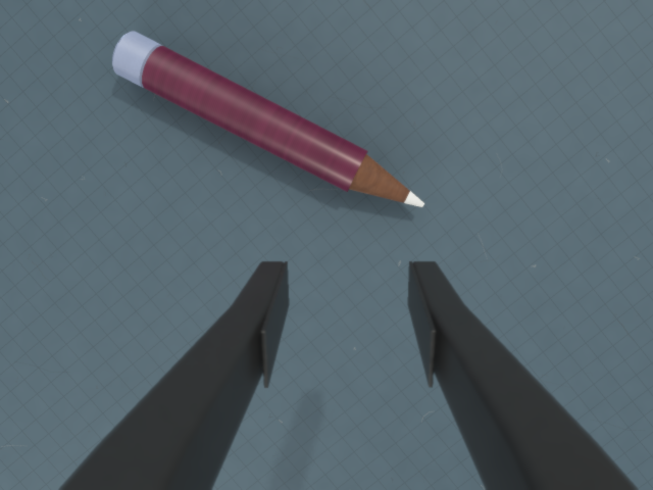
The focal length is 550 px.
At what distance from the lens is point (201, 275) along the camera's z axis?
235 mm

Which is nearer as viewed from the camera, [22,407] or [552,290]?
[552,290]

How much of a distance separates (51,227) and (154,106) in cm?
6.7

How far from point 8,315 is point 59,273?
1.15 inches

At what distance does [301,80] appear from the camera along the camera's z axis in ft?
0.738

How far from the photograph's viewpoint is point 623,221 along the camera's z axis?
0.221 m

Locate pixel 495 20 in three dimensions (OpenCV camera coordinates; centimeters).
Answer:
(6.8, -9.0, 21.7)

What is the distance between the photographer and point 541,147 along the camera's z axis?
22.1 centimetres

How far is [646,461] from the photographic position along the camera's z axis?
229mm

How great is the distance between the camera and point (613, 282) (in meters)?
0.224

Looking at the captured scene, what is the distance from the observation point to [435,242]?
0.227 m

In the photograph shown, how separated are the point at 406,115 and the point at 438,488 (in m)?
0.160

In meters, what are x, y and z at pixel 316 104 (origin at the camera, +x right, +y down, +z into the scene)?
(-0.004, -0.057, 0.225)

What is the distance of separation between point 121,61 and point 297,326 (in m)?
0.124

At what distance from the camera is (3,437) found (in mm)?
248

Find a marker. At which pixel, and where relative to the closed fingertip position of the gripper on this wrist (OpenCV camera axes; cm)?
[254,118], offset (-3.3, -5.7, 7.2)
